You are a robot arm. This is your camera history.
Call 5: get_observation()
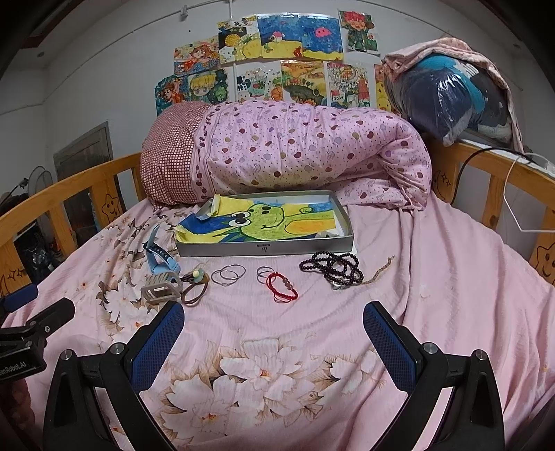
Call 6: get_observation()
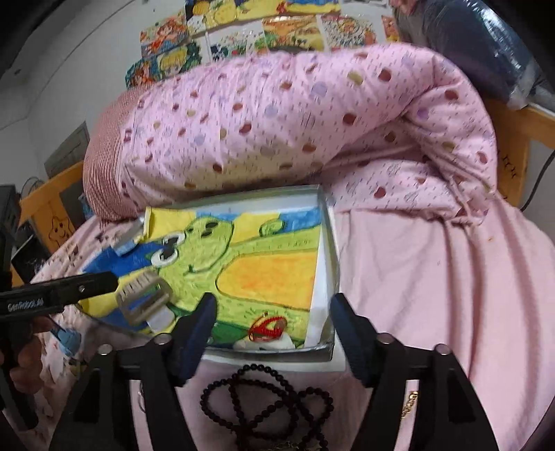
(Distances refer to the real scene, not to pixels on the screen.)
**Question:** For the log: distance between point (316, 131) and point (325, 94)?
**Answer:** About 0.052 meters, straight-line.

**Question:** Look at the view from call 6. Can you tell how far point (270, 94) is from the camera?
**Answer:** Depth: 0.238 meters.

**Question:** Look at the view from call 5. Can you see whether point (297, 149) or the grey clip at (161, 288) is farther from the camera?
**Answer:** Farther: point (297, 149)

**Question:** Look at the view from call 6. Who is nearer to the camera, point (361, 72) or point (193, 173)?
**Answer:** The nearer one is point (361, 72).

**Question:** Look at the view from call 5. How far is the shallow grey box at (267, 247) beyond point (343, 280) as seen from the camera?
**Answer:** 0.072 meters, approximately.

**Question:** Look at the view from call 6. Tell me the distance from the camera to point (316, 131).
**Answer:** 0.240 meters, roughly.

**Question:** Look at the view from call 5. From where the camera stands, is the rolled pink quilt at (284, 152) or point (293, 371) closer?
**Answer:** Point (293, 371) is closest.

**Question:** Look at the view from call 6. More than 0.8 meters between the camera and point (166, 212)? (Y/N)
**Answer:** N

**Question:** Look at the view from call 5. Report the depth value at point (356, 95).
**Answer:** That's 1.009 meters.

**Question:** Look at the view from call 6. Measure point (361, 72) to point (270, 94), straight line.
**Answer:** approx 0.126 meters

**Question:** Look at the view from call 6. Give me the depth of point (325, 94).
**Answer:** That's 0.205 meters.

